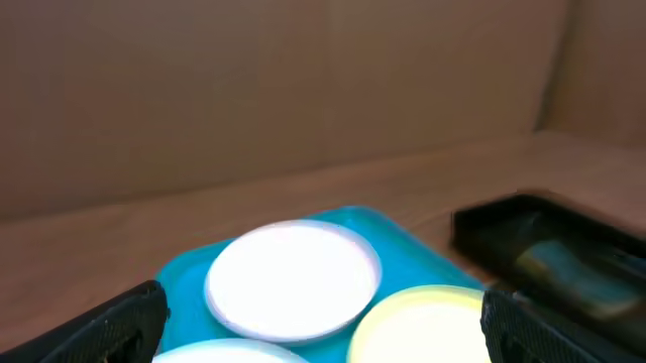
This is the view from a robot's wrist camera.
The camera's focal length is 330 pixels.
From the tips of the fingers, how far forward along the approach axis is the tray located at (414,267) (centimeters)?
24.1
left or right of the gripper, the tray located at (414,267)?
right
